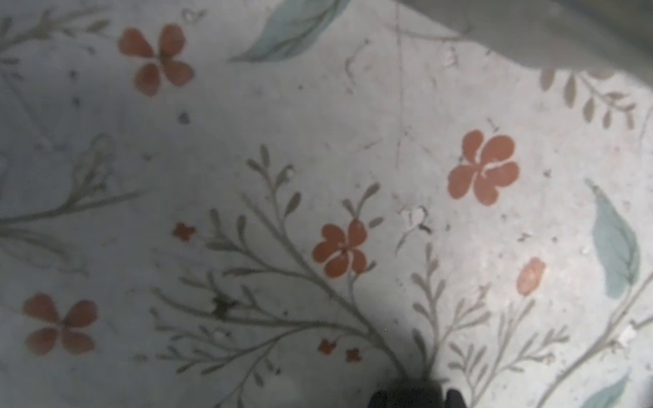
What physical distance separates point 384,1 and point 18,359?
0.101 meters

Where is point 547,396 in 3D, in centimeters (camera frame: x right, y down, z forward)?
(6.0, 4.9, 10.1)

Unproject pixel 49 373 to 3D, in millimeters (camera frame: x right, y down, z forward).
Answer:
(-55, 33, 100)

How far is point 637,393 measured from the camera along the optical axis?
0.100 m

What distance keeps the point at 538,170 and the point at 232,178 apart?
0.068m

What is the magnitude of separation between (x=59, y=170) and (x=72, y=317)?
2.9cm

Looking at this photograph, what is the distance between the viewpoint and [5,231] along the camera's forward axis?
0.092m

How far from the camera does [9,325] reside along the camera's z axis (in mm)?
97

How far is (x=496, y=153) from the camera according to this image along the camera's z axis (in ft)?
0.278

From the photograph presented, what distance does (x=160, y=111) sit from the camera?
0.085m

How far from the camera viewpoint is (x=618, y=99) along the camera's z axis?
81 millimetres

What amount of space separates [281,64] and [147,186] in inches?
1.37

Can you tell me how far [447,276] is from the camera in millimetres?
93

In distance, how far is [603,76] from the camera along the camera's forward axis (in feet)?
0.260

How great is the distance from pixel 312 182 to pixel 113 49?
0.042 m

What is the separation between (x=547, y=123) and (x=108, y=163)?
0.299 feet

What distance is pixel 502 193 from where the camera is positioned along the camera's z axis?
87mm

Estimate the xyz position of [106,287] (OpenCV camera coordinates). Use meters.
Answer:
(-0.043, 0.016, 0.095)
